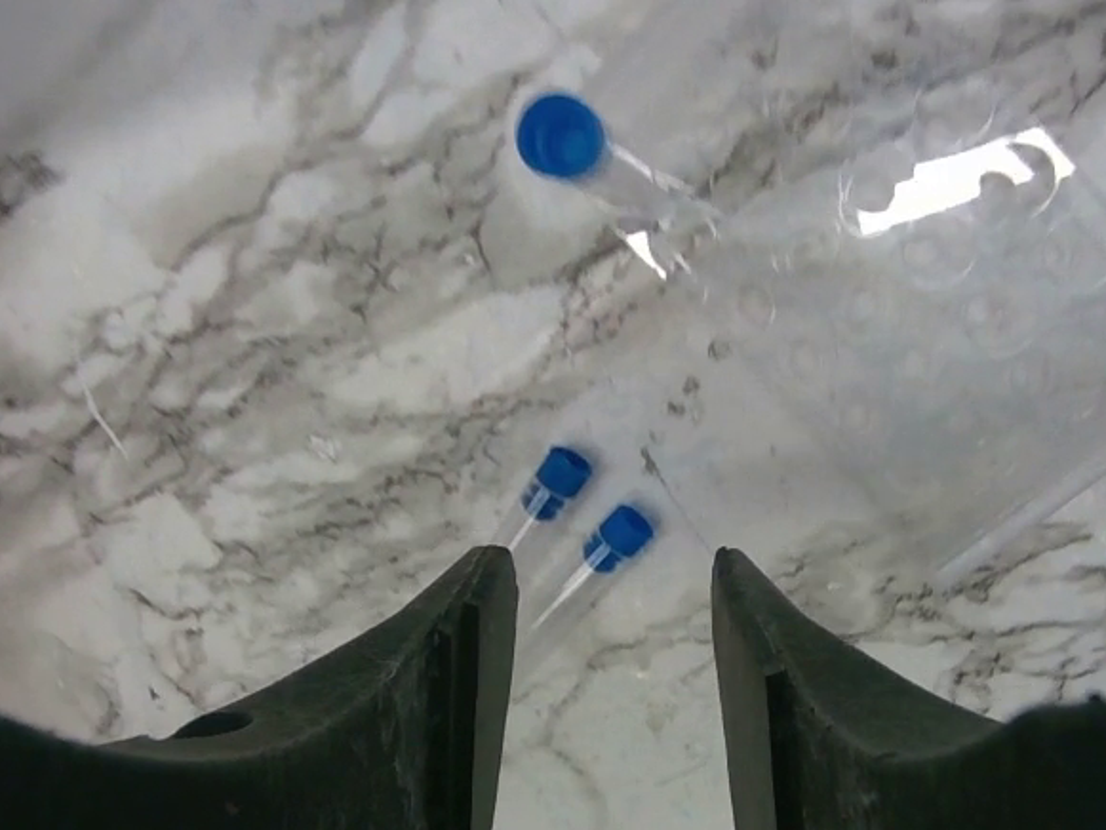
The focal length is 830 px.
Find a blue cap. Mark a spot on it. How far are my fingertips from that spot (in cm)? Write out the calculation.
Where the fingertips would meet: pixel (611, 567), depth ≈ 14.9 cm
Blue cap: pixel (560, 124), depth ≈ 21.0 cm
Ahead = object depth - fingertip depth = 21.0 - 14.9 = 6.1 cm
Right of the fingertips ≈ -1.5 cm
Down from the fingertips ≈ -10.5 cm
Straight-line distance = √(ahead² + right² + down²) = √(6.1² + (-1.5)² + (-10.5)²) = 12.2 cm
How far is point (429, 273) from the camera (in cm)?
22.7
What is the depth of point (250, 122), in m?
0.231
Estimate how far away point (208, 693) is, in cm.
27.2
